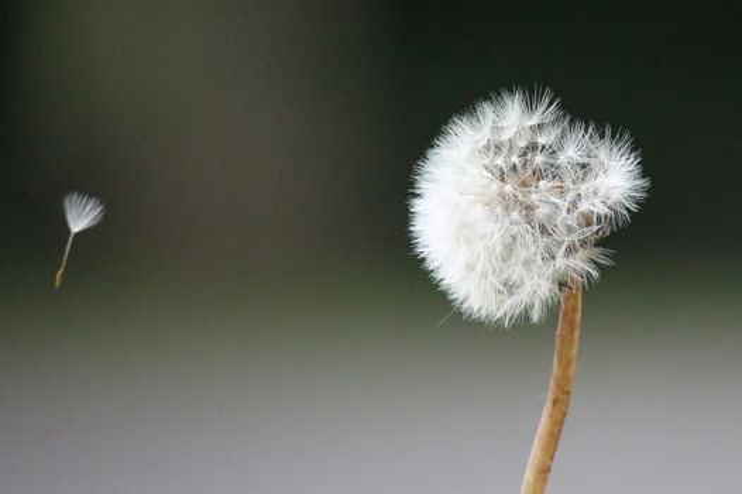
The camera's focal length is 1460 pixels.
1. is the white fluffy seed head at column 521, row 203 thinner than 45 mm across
Yes
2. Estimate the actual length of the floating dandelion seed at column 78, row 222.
Best guess, 17 mm.
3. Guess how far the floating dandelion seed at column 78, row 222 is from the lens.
The floating dandelion seed at column 78, row 222 sits about 245 mm away.
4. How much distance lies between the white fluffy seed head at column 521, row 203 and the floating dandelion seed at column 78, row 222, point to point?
The distance is about 81 mm.
